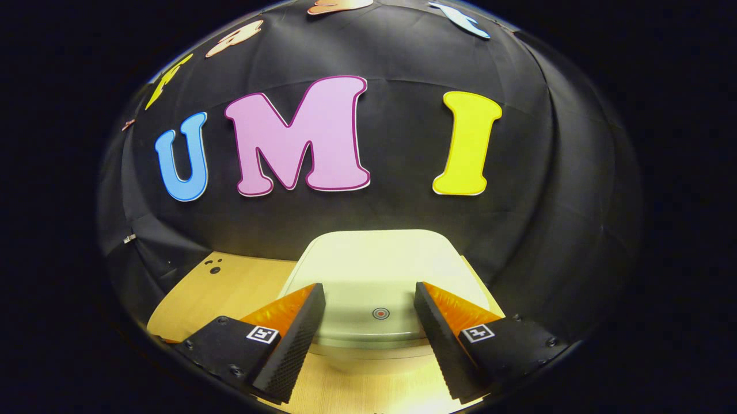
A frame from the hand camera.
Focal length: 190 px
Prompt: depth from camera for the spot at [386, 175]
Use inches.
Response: 16.1

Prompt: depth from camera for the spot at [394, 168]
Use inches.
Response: 15.7

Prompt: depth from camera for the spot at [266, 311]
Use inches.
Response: 3.5

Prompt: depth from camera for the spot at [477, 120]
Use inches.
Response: 12.6

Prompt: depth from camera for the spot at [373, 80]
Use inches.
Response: 11.3

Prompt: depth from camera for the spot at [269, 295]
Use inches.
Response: 18.2

